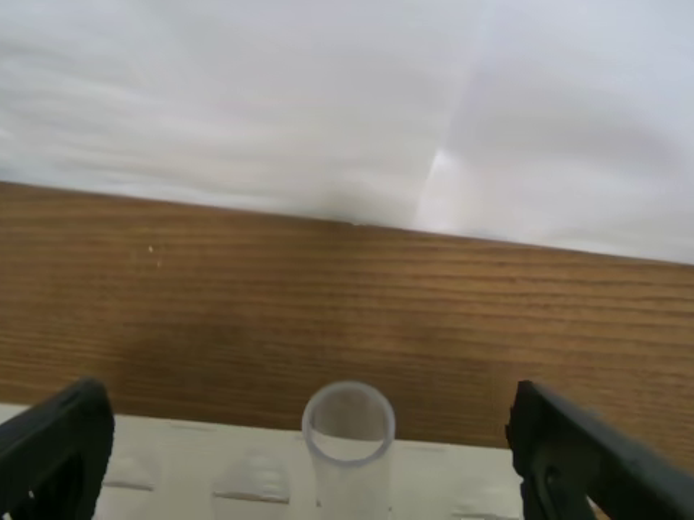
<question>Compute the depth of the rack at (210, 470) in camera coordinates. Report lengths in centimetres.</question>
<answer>About 19.5 cm from the camera.</answer>
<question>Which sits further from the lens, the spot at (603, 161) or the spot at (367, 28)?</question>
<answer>That would be the spot at (603, 161).</answer>
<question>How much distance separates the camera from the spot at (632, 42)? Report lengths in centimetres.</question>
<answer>That's 19.2 cm.</answer>
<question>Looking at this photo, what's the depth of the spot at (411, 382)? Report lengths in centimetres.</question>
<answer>23.0 cm from the camera.</answer>
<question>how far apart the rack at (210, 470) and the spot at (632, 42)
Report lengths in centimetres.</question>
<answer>~24.2 cm</answer>
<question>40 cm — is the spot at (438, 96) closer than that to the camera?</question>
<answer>yep</answer>
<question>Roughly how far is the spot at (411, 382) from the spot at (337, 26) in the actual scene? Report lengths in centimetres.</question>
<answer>About 16.2 cm.</answer>
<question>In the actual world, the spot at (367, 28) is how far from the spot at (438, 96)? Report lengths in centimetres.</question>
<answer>Just about 4.5 cm.</answer>
